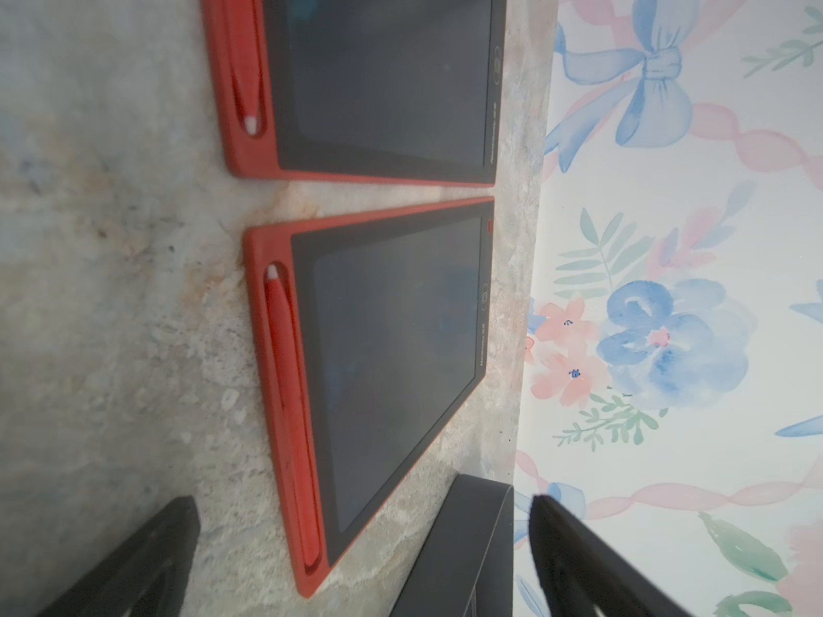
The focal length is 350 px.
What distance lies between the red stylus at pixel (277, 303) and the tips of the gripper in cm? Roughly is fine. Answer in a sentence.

The gap from the gripper tips to the red stylus at pixel (277, 303) is around 6 cm.

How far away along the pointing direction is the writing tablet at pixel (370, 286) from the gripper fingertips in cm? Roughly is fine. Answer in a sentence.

In the pointing direction, the distance still to close between the jaws and the writing tablet at pixel (370, 286) is 8 cm.

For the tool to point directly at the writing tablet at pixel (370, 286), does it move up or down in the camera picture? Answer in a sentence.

The gripper, to aim squarely at the writing tablet at pixel (370, 286), must move in the image up.

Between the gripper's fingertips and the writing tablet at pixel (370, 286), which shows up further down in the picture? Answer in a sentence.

In the picture, the gripper's fingertips appear further down.

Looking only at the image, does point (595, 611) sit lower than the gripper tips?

Yes.

